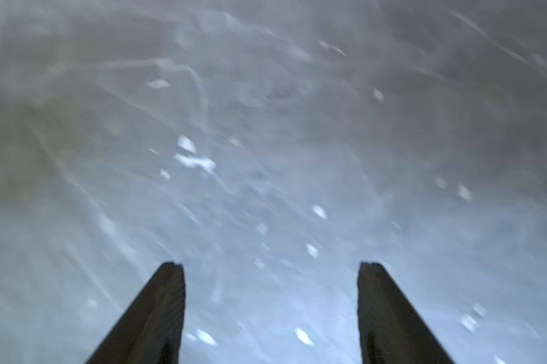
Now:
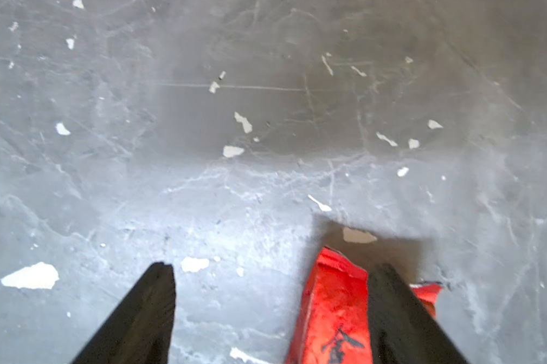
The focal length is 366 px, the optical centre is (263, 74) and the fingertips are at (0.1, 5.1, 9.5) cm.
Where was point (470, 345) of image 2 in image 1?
out of view
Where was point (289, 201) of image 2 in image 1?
out of view
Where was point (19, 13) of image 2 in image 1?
[267, 216]
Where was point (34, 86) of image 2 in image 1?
[278, 287]
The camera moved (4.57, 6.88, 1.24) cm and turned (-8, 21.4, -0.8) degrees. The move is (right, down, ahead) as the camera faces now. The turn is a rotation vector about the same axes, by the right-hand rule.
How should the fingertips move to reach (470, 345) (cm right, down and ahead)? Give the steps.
In image 1: out of view, so can't triangulate
Estimated depth ~ 18.1 cm
Right of the camera ~ 10.2 cm
Down from the camera ~ 12.6 cm
Offset = (right, down, depth) - fingertips = (10.2, 12.6, 18.1) - (0.1, 5.1, 9.5) = (10.1, 7.5, 8.6) cm
Would the fingertips close on that exact spot? no
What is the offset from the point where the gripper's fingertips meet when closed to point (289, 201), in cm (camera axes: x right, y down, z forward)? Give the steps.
In image 1: out of view, so can't triangulate
Estimated depth ~ 17.8 cm
Right of the camera ~ 1.2 cm
Down from the camera ~ 5.8 cm
Offset = (right, down, depth) - fingertips = (1.2, 5.8, 17.8) - (0.1, 5.1, 9.5) = (1.1, 0.7, 8.3) cm
Would the fingertips close on that exact spot? no
